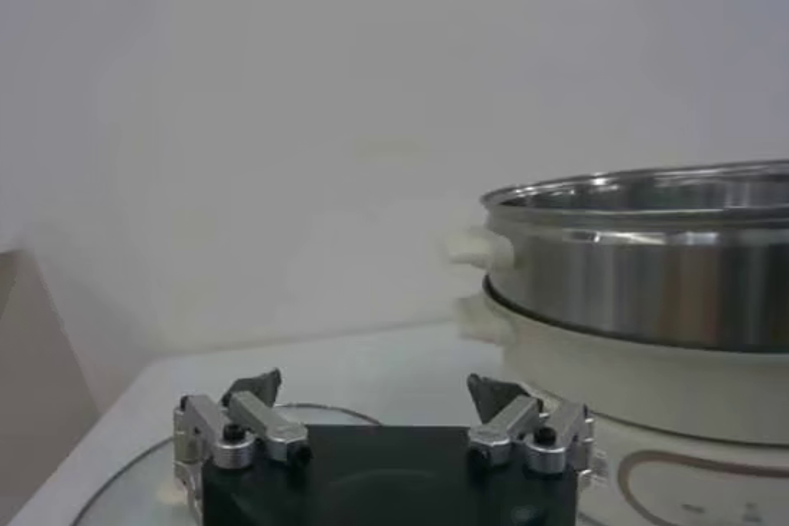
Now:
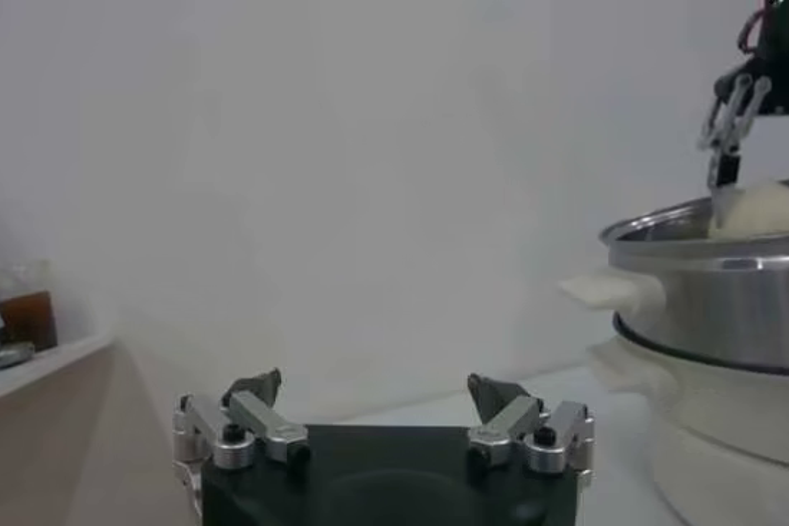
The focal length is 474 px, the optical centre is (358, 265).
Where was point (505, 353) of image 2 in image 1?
[408, 300]
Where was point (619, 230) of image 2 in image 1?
[502, 195]
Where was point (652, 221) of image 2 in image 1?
[535, 191]
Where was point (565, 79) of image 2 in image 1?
[499, 41]
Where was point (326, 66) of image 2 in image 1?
out of view
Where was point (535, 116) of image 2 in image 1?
[466, 74]
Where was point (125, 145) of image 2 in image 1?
[36, 39]
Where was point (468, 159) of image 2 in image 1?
[395, 108]
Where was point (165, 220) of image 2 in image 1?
[78, 127]
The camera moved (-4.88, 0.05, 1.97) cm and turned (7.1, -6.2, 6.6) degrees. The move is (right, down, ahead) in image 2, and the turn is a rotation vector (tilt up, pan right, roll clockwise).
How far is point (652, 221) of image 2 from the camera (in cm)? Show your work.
Match in image 1: (535, 191)
Lens distortion: small
With the camera's turn undone = (535, 191) rotated by (-7.1, 6.2, -6.6) degrees = (586, 225)
Parallax in x = 586 - 652 = -66 px
Pixels from centre = 586 - 358 = 228 px
Depth = (focal length * move right - pixels from centre * move ahead) / parallax = (474 * (-4.88) - 228 * 1.97) / (-66) = (-2313.12 - 449.16) / (-66) = -2762.28 / (-66) = 41.9 cm
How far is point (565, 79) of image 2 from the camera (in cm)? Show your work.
Match in image 1: (499, 41)
Lens distortion: small
With the camera's turn undone = (499, 41) rotated by (-7.1, 6.2, -6.6) degrees = (524, 86)
Parallax in x = 524 - 565 = -41 px
Pixels from centre = 524 - 358 = 166 px
Depth = (focal length * move right - pixels from centre * move ahead) / parallax = (474 * (-4.88) - 166 * 1.97) / (-41) = (-2313.12 - 327.02) / (-41) = -2640.14 / (-41) = 64.4 cm
